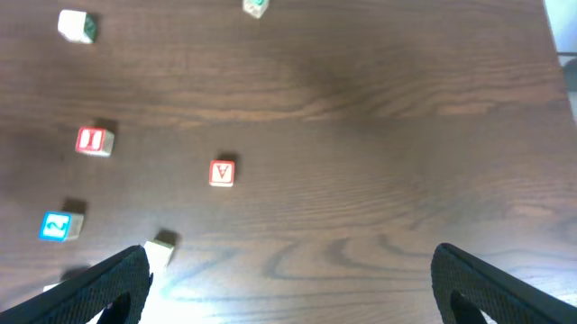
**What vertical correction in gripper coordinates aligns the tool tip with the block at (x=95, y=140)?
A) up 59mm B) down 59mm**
B)

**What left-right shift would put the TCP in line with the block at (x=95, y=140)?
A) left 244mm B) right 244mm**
A)

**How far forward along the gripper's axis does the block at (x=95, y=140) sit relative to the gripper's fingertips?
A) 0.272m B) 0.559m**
A)

